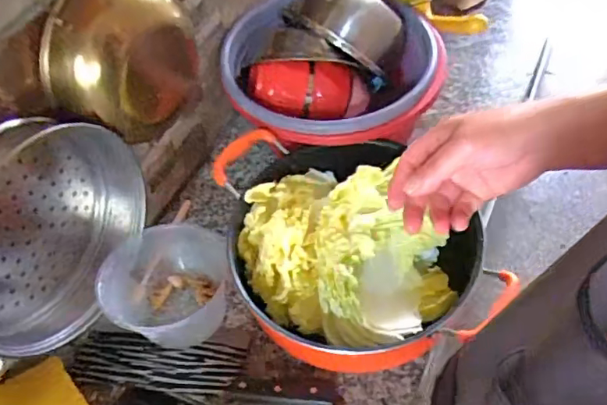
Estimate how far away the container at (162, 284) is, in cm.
65.2
